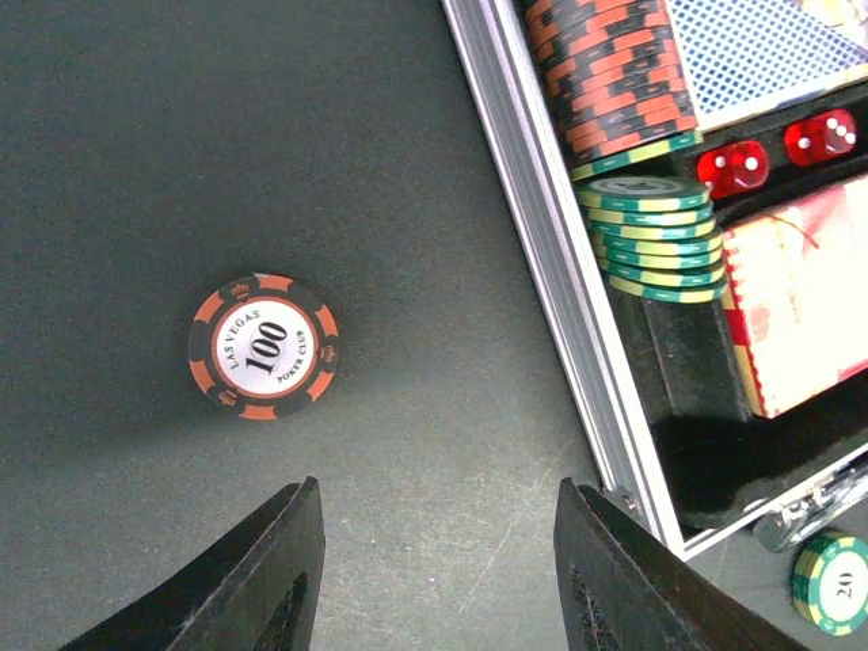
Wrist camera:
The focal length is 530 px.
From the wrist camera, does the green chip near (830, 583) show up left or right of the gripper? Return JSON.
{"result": "right"}
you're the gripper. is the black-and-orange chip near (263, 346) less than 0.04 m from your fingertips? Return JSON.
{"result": false}
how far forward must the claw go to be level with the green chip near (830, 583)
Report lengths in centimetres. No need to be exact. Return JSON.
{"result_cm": 8}
